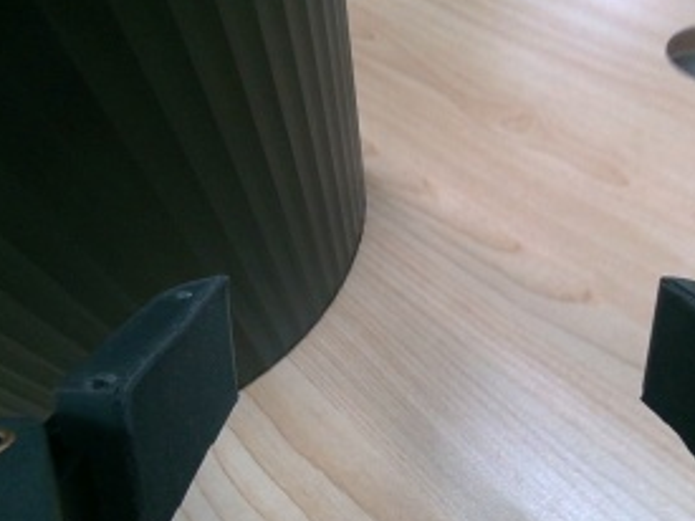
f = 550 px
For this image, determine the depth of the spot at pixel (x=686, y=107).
0.242 m

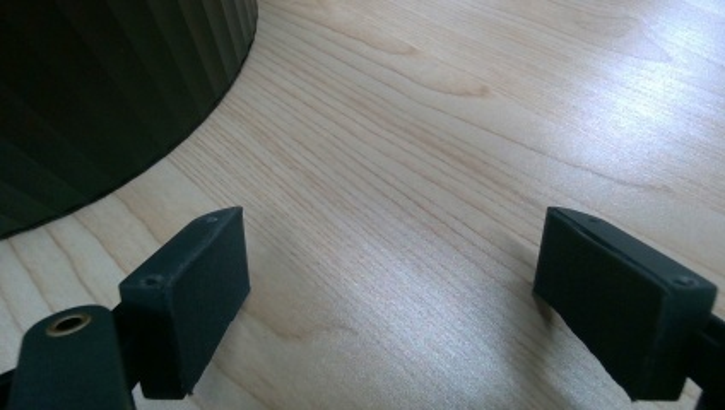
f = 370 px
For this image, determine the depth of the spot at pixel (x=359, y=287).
0.101 m

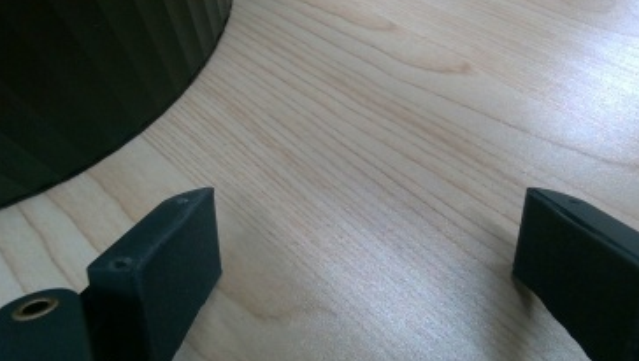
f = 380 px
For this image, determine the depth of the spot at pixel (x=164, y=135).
0.125 m

